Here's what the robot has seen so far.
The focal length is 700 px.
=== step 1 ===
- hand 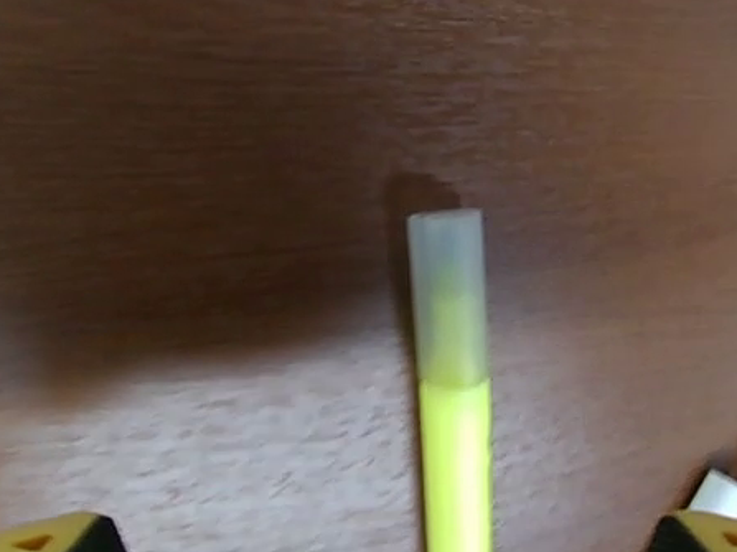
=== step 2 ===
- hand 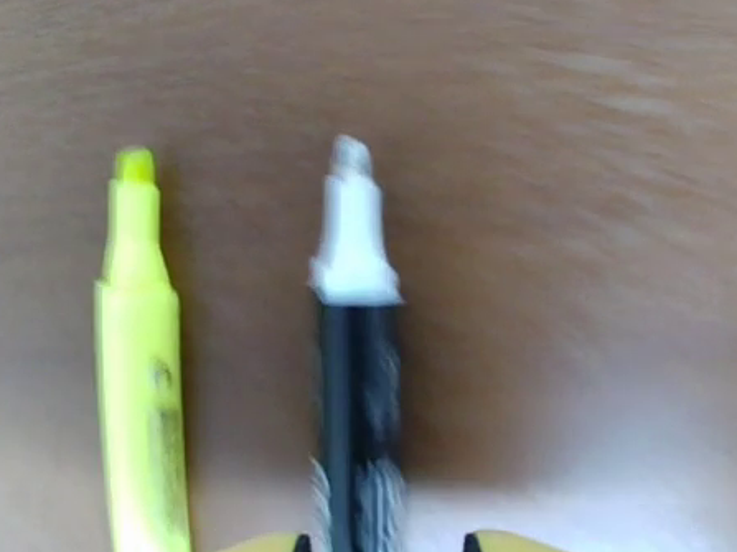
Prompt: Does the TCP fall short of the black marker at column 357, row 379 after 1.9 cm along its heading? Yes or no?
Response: yes

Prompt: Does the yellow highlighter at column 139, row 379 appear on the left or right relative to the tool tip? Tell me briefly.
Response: Should be left.

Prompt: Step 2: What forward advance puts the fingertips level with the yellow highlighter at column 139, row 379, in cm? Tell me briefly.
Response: Something like 3.2 cm.

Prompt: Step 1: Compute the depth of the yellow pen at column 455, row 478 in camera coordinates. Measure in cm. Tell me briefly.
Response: It's about 14.5 cm away.

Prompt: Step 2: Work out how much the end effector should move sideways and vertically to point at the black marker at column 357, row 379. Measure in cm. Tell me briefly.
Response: Translate 0.9 cm left and 0.5 cm up.

